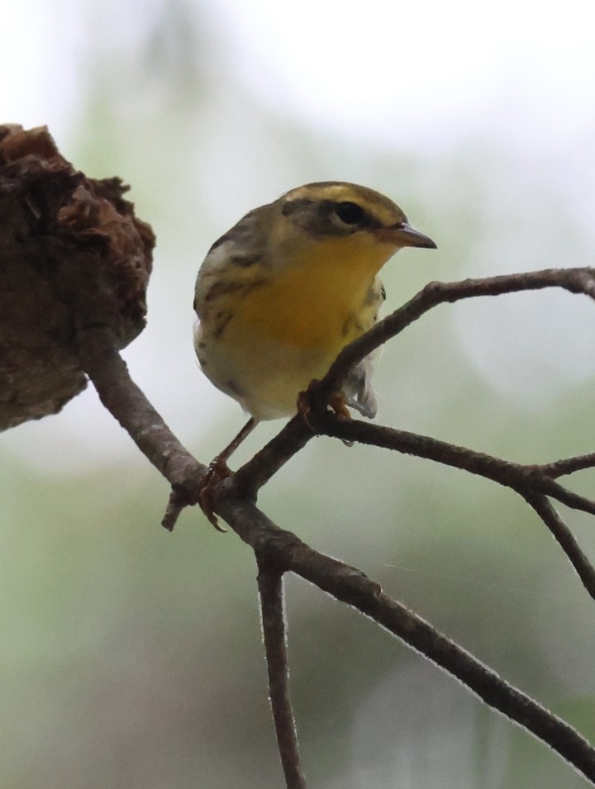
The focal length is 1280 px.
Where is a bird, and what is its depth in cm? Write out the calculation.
Location: (295, 297)
Opposite edges: (201, 503), (362, 186)
Size in pixels = sqrt((362 - 201)^2 + (503 - 186)^2) = 356 px
Physical size ≈ 6.8 cm
Depth = focal length * physical size / size in pixels = 1280 * 6.8 / 356 = 24.4 cm
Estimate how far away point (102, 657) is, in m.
0.307
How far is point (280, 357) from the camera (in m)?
0.241
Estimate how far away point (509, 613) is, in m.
0.262
